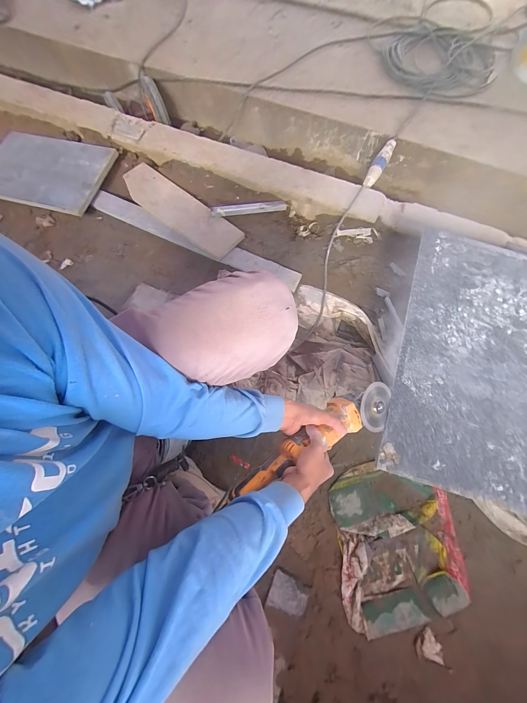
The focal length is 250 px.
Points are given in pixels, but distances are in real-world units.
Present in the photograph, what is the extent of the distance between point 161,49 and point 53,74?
2.118 ft

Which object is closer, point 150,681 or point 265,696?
point 150,681

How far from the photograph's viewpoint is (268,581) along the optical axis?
660 millimetres

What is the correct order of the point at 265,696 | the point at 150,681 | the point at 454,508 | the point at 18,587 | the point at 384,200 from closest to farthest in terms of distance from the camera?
the point at 18,587, the point at 150,681, the point at 265,696, the point at 454,508, the point at 384,200

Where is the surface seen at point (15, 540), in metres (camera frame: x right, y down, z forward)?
(-0.203, 0.155, 0.203)

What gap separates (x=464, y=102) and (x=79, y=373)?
1626 mm

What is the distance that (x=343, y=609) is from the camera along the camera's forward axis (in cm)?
65.1

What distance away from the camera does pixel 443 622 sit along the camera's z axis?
2.138ft

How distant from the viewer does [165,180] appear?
93.3 cm

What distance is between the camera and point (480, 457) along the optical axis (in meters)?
0.526

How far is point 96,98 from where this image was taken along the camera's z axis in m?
1.261

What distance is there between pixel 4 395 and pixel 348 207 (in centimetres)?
101.2

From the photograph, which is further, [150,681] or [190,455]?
[190,455]

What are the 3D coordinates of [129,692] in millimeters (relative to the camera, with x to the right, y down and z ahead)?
(-104, 265, 193)

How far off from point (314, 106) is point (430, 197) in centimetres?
61.7

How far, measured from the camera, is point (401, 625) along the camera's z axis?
2.127ft

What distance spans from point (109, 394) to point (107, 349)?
4.9 cm

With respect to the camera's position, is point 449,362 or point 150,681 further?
point 449,362

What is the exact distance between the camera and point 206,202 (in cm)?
94.7

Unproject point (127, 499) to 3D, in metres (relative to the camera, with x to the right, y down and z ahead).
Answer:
(-0.196, 0.212, 0.356)

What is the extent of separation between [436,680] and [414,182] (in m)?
1.652

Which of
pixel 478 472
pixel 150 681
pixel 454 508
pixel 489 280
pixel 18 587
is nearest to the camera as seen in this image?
pixel 18 587

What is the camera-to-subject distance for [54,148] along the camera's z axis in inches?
37.25
